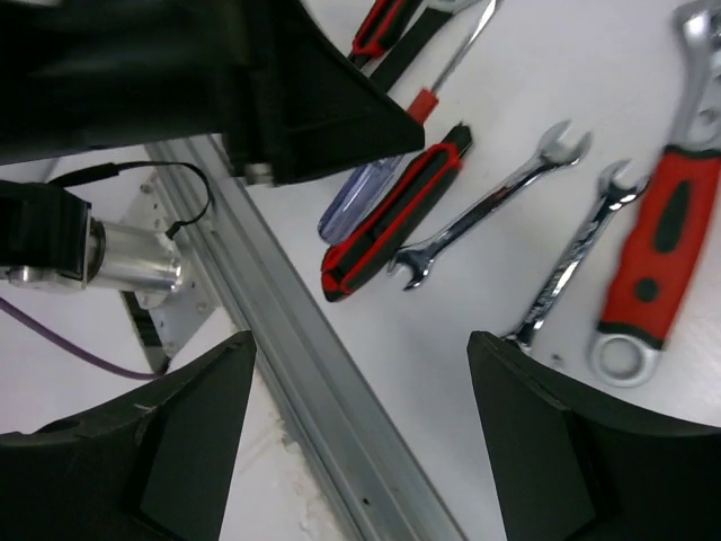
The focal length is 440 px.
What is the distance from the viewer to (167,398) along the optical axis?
8.9 centimetres

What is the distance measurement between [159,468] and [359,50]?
34.5 centimetres

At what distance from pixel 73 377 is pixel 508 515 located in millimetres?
593

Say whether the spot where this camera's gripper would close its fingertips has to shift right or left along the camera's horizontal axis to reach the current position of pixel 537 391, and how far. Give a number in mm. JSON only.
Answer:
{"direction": "right", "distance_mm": 38}

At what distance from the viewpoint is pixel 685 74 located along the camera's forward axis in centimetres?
24.3

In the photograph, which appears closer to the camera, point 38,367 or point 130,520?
point 130,520

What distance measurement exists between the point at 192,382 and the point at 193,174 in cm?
42.6

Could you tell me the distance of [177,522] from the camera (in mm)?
88

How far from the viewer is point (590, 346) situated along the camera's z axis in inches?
9.83

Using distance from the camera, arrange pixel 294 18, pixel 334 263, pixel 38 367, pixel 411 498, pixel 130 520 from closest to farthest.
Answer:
pixel 130 520 → pixel 294 18 → pixel 411 498 → pixel 334 263 → pixel 38 367

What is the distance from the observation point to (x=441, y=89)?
1.065 feet

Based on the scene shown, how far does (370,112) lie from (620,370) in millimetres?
192

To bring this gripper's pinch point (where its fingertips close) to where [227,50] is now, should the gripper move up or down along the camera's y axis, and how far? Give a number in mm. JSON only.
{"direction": "up", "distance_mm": 110}

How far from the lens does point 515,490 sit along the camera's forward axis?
0.106m

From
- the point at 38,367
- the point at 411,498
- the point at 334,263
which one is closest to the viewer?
the point at 411,498

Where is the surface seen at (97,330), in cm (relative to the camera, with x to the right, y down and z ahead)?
(-32.3, 6.9, 52.8)

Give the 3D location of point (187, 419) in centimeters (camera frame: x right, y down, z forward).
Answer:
(-3.8, 3.1, 9.4)

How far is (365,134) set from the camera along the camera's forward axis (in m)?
0.225

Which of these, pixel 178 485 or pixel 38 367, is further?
pixel 38 367

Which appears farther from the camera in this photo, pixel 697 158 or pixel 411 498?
pixel 411 498

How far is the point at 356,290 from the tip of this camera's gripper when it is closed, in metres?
0.187

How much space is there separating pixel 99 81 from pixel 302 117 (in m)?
0.079

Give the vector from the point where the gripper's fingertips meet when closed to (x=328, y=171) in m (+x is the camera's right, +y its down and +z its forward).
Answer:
(-0.017, -0.075, 0.075)

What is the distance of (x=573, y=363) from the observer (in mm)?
254

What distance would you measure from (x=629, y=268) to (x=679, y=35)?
137 mm

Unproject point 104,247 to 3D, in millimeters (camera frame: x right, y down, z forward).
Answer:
(-231, -23, 388)

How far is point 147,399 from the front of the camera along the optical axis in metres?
0.089
